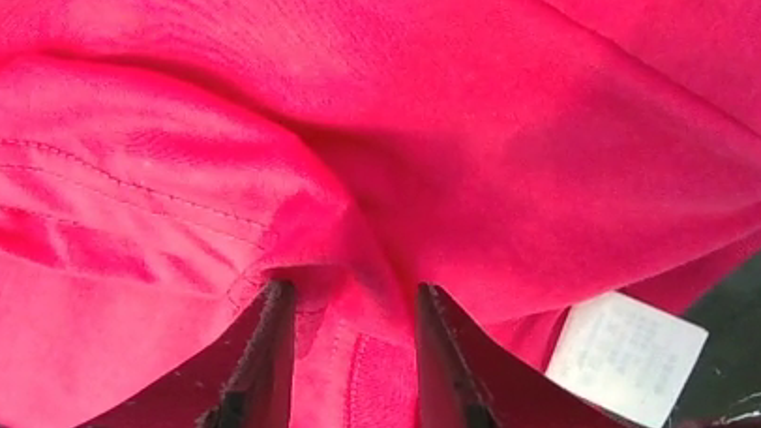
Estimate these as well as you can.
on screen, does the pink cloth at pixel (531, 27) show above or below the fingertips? In the photo, the pink cloth at pixel (531, 27) is above the fingertips.
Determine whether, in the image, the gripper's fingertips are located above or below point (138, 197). In the image, the gripper's fingertips are below point (138, 197).
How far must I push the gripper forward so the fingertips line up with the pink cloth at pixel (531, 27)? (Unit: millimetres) 36 millimetres more.
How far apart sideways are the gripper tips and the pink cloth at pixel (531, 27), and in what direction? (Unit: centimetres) From here, 3.5 centimetres to the right.
